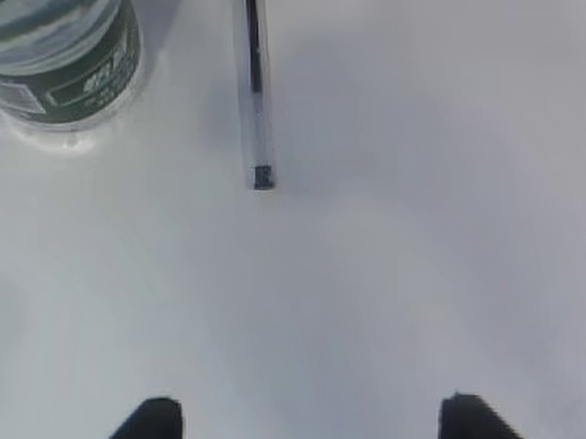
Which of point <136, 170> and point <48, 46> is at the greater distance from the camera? point <136, 170>
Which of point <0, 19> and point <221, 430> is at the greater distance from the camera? point <221, 430>
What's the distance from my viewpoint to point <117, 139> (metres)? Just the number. 0.310
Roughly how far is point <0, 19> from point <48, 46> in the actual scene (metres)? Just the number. 0.020
